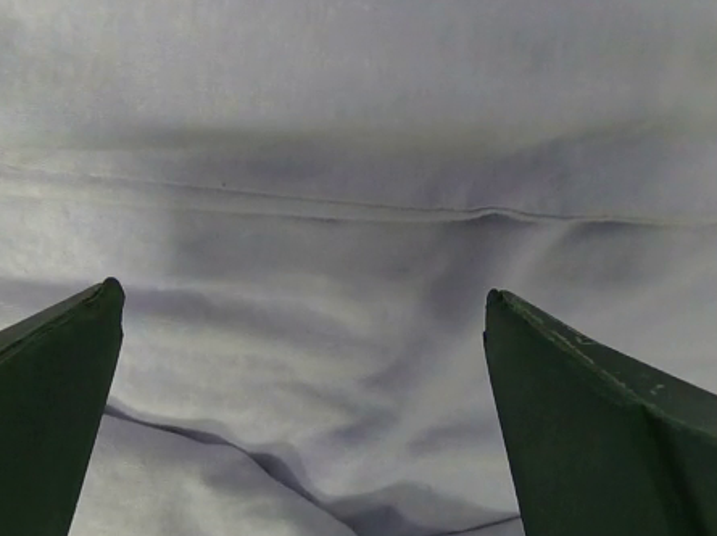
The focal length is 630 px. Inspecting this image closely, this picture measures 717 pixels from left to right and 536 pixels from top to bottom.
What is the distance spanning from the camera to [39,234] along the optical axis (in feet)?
0.553

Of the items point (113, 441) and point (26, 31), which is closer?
point (26, 31)

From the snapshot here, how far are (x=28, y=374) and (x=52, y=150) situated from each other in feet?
0.256

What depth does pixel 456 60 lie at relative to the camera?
15.1cm

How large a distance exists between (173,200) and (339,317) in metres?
0.057

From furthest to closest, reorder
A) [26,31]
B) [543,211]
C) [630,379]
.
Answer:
[543,211]
[26,31]
[630,379]

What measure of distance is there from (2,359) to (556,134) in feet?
0.435

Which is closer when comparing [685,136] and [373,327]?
[685,136]

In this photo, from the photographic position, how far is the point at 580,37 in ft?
0.490

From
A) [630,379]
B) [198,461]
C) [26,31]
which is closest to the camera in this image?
[630,379]

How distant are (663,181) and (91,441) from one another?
15.2cm

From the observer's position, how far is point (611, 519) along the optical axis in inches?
3.40

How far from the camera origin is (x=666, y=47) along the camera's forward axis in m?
0.151

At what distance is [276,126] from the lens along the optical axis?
157 millimetres

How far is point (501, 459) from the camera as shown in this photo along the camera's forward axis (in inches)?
8.14

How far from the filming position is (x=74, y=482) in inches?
4.85

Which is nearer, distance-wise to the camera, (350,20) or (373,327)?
(350,20)

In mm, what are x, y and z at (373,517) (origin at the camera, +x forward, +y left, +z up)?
(216, -5, -83)

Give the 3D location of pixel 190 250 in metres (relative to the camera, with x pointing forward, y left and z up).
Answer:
(0.172, 0.046, 0.005)

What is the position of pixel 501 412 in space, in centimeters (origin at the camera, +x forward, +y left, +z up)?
(13.8, -3.0, -3.1)

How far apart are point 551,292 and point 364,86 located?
0.257 ft

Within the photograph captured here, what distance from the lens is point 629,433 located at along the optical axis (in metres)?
0.081

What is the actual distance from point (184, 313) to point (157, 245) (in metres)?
0.022
